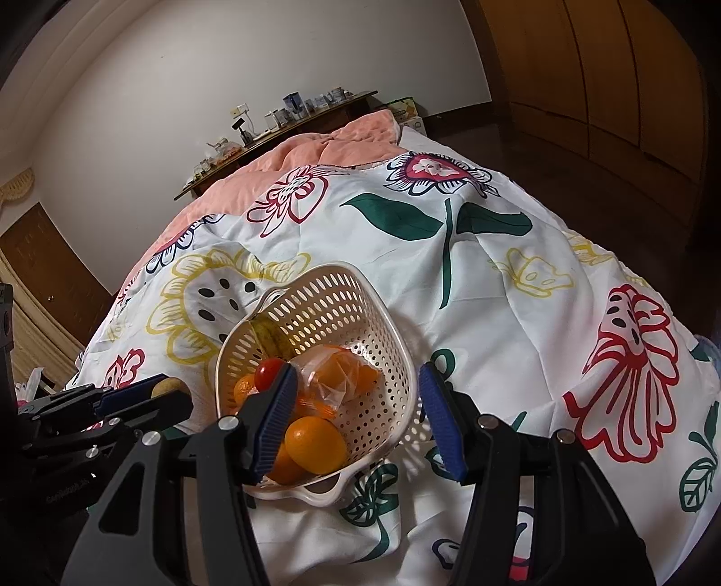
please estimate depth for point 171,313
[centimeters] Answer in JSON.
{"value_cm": 25.1}

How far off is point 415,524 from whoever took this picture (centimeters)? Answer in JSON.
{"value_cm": 12.6}

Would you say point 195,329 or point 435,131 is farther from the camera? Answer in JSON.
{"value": "point 435,131"}

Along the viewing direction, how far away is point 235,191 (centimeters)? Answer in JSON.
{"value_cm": 70.9}

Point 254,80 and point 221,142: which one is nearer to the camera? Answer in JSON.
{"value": "point 254,80"}

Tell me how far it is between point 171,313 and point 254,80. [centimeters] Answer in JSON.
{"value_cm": 271.6}

